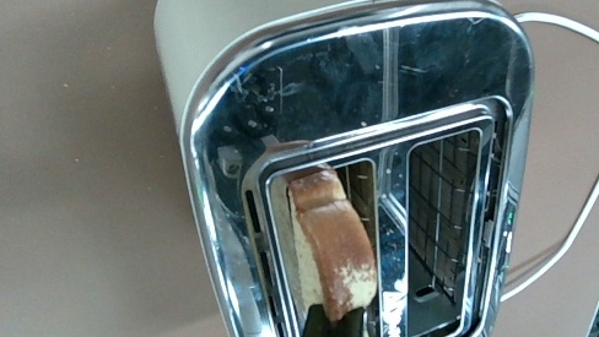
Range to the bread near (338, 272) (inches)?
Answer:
Its depth is about 6.1 in.
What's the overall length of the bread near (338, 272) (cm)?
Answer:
5.4 cm.
